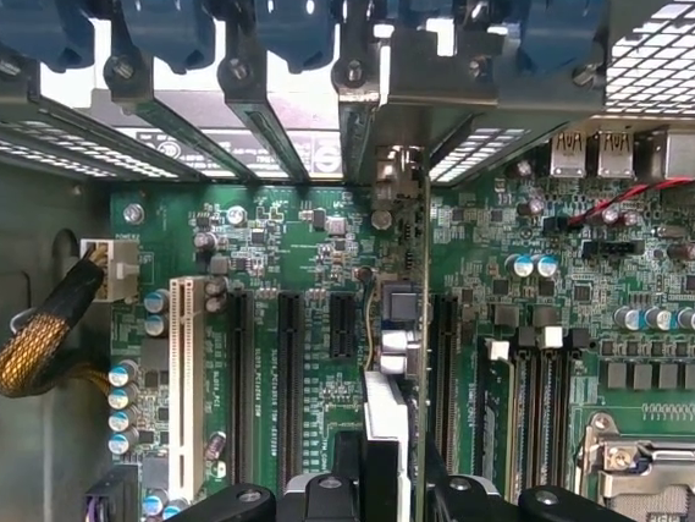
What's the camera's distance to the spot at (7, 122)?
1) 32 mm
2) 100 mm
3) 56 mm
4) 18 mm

2)

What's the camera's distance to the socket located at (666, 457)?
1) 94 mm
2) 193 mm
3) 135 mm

2)

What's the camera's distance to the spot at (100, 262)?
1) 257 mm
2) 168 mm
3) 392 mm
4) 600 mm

2)

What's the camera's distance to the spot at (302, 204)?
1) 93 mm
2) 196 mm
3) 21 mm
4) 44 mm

2)

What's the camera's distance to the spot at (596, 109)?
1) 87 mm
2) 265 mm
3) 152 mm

1)

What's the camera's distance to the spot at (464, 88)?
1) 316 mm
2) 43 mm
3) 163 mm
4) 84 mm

4)

